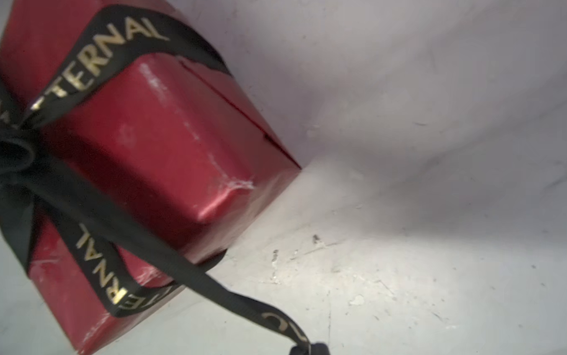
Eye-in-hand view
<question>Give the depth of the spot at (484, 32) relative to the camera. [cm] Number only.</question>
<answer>13.7</answer>
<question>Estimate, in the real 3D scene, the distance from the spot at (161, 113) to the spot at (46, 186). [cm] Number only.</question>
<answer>5.3</answer>
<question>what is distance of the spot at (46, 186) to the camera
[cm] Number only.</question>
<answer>11.8</answer>
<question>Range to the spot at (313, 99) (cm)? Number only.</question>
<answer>17.2</answer>
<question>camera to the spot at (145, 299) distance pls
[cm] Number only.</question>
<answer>13.4</answer>
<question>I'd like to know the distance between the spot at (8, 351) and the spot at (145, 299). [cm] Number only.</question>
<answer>32.4</answer>
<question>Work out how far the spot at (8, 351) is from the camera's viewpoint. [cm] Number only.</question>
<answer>32.0</answer>
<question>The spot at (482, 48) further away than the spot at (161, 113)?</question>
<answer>yes</answer>
